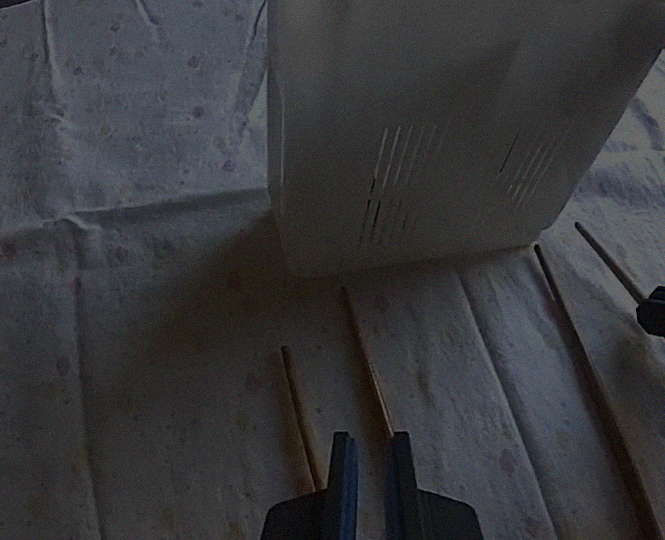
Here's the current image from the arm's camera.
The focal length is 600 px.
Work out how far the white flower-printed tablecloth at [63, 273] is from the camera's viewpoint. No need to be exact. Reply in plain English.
Depth: 26 cm.

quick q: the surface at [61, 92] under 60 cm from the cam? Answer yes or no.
yes

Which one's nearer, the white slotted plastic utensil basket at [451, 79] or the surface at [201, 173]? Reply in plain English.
The white slotted plastic utensil basket at [451, 79] is in front.

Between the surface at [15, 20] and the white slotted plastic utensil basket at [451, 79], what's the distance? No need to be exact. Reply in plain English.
About 36 cm.

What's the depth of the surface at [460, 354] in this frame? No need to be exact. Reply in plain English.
26 cm.

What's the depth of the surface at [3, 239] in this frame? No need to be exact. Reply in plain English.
It's roughly 26 cm from the lens.

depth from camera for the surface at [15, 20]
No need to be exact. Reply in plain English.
That's 37 cm.

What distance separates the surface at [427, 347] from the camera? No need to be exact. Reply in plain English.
It's 26 cm away.

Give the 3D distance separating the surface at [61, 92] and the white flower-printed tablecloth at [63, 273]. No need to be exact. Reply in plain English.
I'd say 13 cm.

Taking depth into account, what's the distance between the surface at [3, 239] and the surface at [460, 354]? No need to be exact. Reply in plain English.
roughly 23 cm

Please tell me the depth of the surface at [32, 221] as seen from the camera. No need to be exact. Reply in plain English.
Its depth is about 28 cm.

